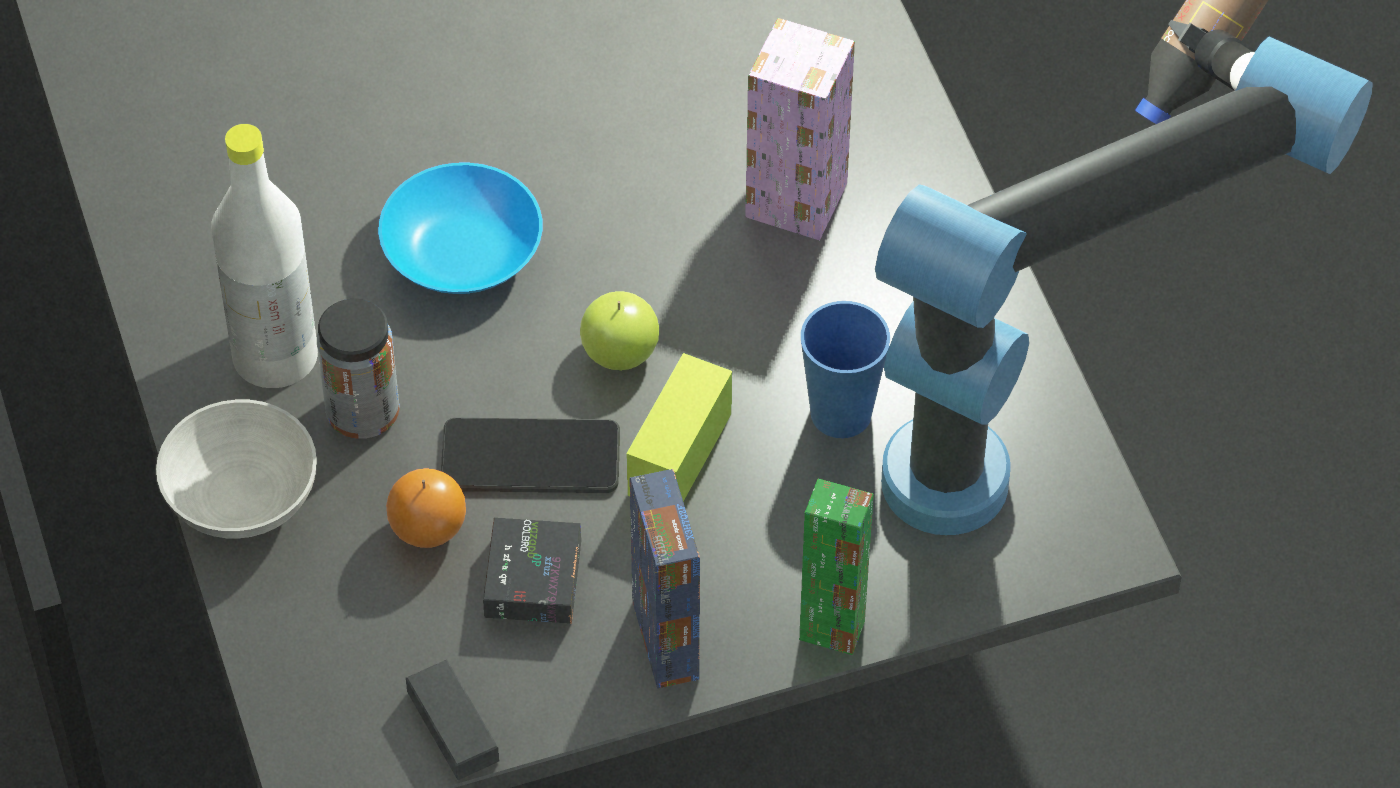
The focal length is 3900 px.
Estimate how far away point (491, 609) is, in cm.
328.9
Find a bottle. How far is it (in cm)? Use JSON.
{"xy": [262, 270], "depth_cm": 330.1}
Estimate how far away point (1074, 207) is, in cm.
308.8
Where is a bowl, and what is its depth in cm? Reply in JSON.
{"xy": [460, 227], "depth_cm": 353.9}
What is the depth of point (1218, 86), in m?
4.55
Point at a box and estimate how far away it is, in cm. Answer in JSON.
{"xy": [532, 570], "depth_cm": 329.4}
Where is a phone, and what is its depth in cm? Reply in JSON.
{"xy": [532, 454], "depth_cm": 338.9}
